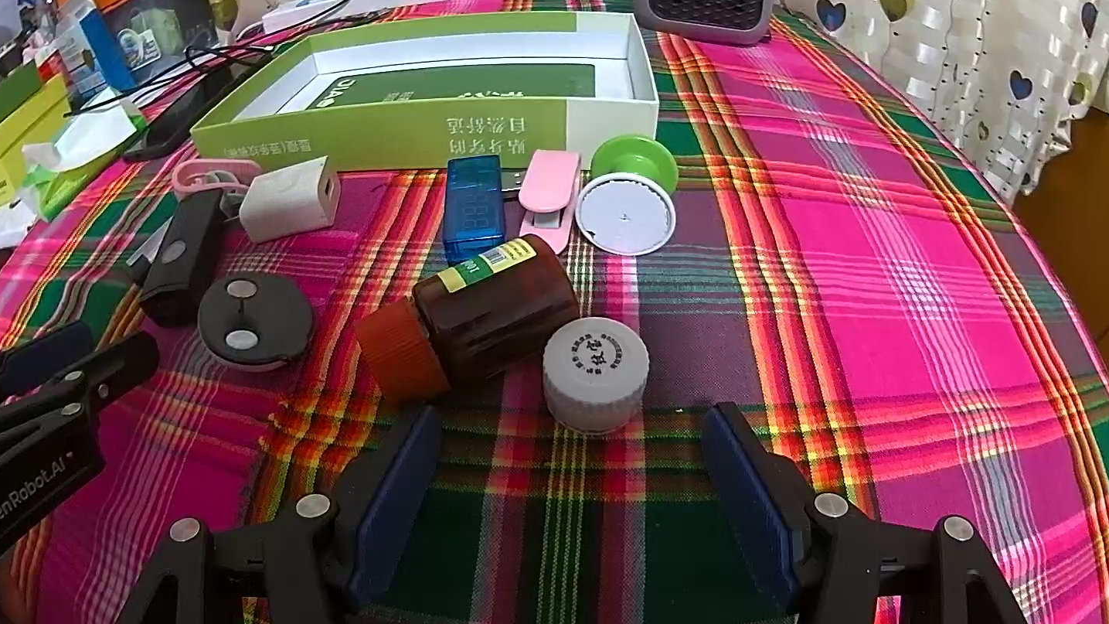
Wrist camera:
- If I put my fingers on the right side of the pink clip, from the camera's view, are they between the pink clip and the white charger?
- no
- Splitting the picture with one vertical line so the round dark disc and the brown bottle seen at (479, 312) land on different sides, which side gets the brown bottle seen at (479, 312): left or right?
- right
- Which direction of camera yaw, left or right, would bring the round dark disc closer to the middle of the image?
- left
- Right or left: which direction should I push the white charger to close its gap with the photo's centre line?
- right
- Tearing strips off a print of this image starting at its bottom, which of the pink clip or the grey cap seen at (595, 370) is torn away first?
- the grey cap
